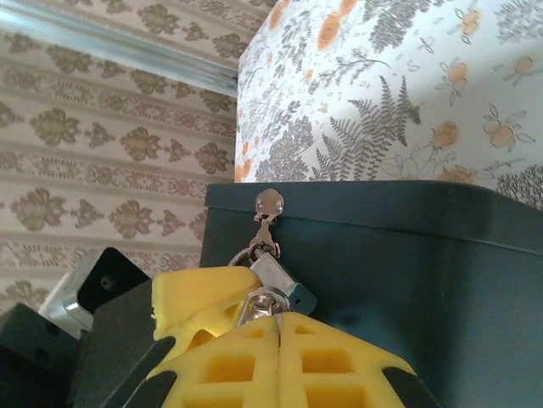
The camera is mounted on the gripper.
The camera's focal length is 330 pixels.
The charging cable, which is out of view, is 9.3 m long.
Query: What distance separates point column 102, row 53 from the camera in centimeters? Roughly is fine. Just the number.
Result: 60
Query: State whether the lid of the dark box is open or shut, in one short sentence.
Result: The lid of the dark box is shut.
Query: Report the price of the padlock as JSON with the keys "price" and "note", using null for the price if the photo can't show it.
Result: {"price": null, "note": "The photo does not show what the padlock cost."}
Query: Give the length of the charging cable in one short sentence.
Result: The charging cable is 9.3 m long.
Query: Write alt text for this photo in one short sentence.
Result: Yellow gripper fingers reach toward a metal fastening on a dark green box, with patterned wallpaper and a botanical print behind.
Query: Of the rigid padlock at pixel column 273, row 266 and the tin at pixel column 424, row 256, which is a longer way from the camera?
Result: rigid padlock
